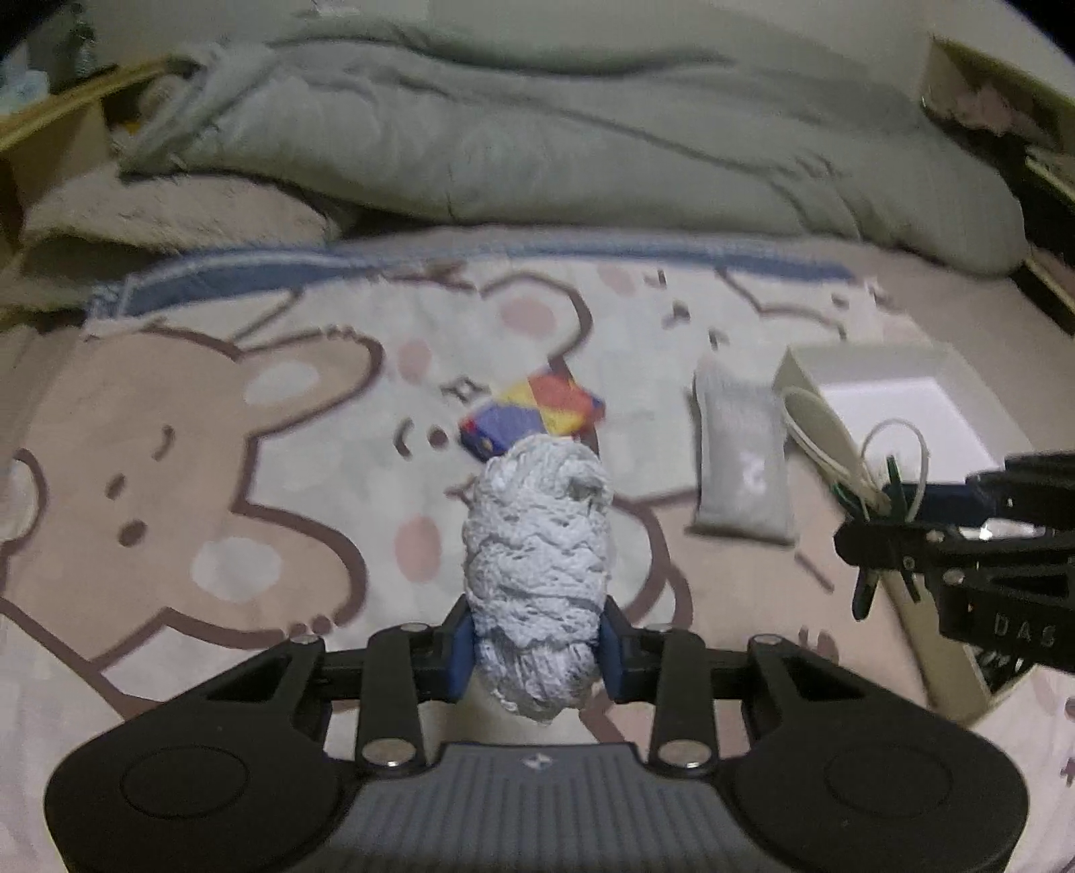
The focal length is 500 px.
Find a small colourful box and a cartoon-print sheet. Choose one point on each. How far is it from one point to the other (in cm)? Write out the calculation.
Small colourful box: at (550, 404), depth ≈ 35.7 cm
Cartoon-print sheet: at (229, 477), depth ≈ 31.0 cm
Offset across the image ≈ 23.5 cm
Depth offset = 35.7 - 31.0 = 4.7 cm
Distance = √(offset across the image² + depth offset²) = √(23.5² + 4.7²) = 24.0 cm
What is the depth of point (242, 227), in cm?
42.2
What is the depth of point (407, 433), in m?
0.350
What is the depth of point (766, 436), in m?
0.342
